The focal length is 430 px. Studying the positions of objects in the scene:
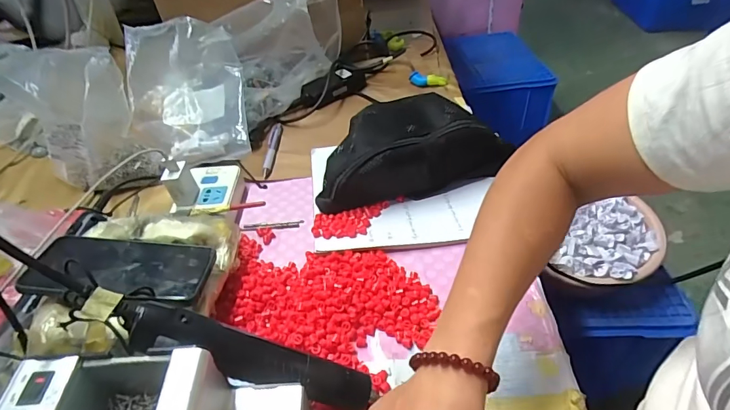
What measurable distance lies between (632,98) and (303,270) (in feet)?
1.202

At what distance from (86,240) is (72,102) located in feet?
0.930

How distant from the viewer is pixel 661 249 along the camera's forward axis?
0.860m

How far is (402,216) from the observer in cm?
57.0

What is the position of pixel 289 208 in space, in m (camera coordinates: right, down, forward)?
(-0.106, 0.005, 0.606)

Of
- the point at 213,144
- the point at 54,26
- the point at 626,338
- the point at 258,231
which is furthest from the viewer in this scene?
the point at 54,26

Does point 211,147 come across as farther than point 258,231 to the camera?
Yes

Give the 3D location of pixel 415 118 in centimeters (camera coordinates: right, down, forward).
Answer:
(7.5, -12.8, 63.6)

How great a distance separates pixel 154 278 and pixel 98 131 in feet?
1.208

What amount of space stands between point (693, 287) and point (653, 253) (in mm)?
667

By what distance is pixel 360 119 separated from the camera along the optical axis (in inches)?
24.01

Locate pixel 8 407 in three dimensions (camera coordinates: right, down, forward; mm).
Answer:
(-223, 127, 269)

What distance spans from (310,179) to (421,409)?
1.441 ft

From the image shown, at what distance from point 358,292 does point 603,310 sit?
67.6cm

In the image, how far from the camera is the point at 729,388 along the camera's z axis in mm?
184

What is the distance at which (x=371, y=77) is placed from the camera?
904 millimetres

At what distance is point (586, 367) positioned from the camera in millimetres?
848

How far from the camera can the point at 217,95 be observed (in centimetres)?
75.6

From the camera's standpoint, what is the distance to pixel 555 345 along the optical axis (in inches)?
16.81

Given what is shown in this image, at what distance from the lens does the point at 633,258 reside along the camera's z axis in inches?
33.02

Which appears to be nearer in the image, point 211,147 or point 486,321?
point 486,321

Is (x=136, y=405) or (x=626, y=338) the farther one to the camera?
(x=626, y=338)

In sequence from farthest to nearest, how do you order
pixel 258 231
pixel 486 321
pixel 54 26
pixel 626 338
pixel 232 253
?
pixel 54 26, pixel 626 338, pixel 258 231, pixel 232 253, pixel 486 321
